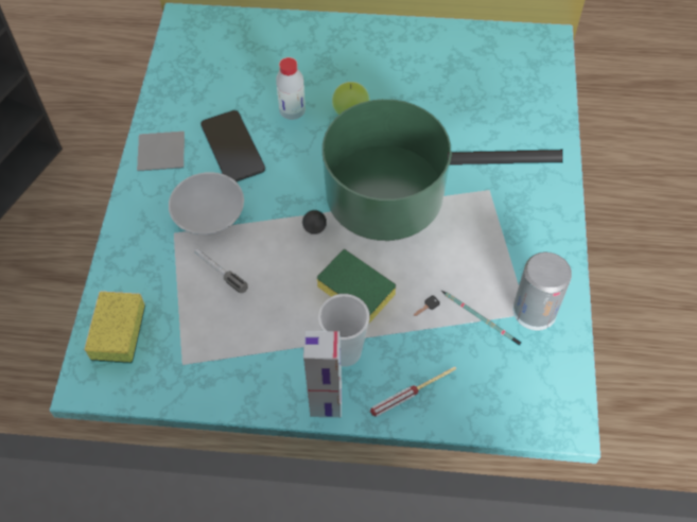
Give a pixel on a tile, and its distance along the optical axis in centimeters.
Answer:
(160, 151), 152.4 centimeters

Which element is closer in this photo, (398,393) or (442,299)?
(398,393)

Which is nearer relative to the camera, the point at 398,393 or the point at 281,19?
the point at 398,393

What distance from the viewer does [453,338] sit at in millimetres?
1338

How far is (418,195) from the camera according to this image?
1337 mm

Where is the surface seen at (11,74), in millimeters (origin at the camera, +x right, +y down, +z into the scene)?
(-827, -456, 2189)

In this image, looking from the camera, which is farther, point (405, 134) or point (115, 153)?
point (115, 153)

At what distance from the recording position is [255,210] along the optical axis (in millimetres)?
1463

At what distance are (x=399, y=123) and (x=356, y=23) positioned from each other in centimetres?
31.4

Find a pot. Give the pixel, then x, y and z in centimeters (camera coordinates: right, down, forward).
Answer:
[397, 167], at (8.2, -15.7, 150.1)

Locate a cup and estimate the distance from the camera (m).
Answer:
[347,323], 1.305 m

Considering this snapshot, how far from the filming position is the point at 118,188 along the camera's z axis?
1.49 meters

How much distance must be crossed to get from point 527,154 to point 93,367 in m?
0.72

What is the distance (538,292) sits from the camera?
125.1 cm

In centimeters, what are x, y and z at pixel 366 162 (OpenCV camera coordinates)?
(3.0, -16.5, 150.6)

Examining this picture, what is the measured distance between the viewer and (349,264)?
1.37m

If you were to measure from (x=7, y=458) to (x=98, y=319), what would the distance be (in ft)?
2.02

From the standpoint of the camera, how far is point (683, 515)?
0.69 metres

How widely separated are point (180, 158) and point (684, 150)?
1523mm

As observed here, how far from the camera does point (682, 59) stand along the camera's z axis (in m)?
2.62

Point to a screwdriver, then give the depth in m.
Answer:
[403,396], 1.275 m
